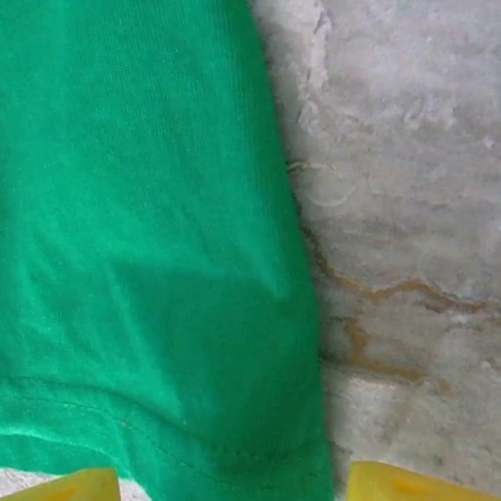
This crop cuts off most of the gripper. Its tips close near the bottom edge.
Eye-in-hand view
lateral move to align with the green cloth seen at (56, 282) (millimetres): left: 43
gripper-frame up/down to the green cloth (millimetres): up: 19
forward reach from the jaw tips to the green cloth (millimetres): 48
